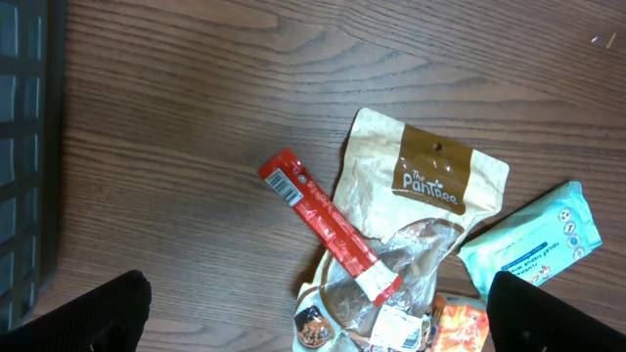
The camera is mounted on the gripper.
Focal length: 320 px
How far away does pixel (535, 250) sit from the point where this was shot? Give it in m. about 0.29 m
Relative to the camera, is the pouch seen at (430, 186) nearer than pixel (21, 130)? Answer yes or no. no
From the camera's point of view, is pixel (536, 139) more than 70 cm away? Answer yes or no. no
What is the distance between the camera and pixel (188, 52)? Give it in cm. about 24 cm
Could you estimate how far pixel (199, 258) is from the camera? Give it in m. about 0.28 m
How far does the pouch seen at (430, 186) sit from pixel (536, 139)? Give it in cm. about 12 cm
